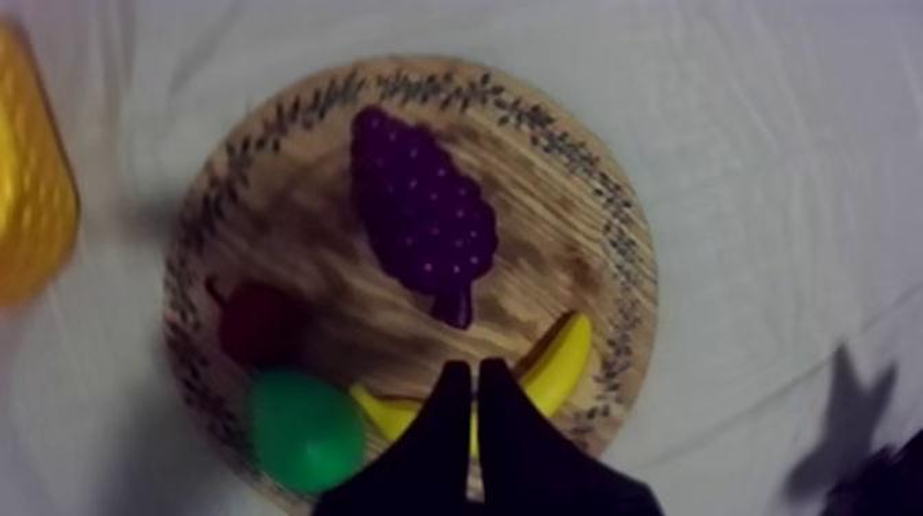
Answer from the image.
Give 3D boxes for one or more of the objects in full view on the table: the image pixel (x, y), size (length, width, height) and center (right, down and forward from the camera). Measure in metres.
1. dark purple object: [430, 227], [0.131, 0.066, 0.051], [-0.026, -0.025, 0.310] m

